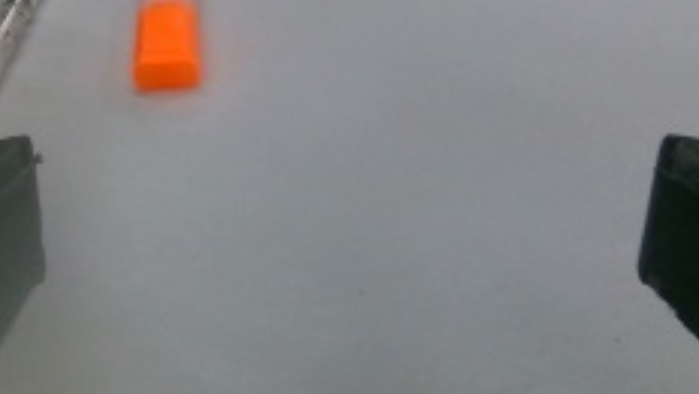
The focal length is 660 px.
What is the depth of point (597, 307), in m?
0.164
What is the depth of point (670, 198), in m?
0.089
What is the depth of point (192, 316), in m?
0.163
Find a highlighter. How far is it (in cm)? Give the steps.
Pixel: (167, 40)
Edge pixels: (140, 12), (195, 12)
Size in pixels = 195 - 140 = 55 px
Real size ≈ 2.2 cm
Depth = focal length × real size / size in pixels = 660 × 2.2 / 55 = 26.4 cm
